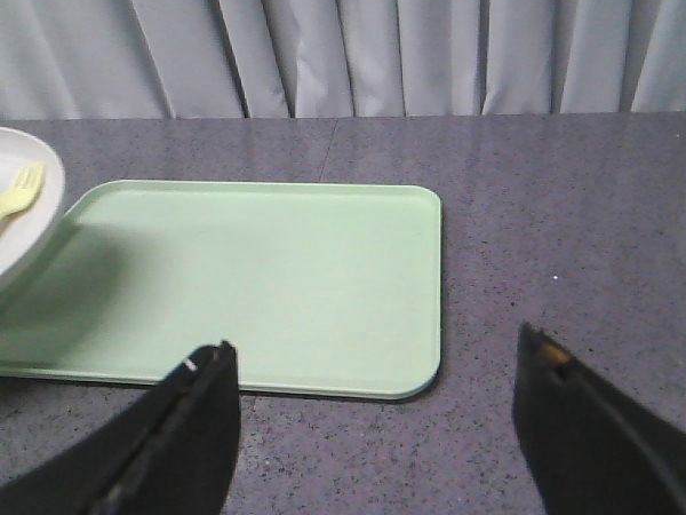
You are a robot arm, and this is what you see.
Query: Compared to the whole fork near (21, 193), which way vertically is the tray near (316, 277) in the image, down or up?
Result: down
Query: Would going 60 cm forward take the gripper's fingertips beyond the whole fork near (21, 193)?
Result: yes
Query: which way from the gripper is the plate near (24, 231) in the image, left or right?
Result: left
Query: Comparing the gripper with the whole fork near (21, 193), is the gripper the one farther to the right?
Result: yes
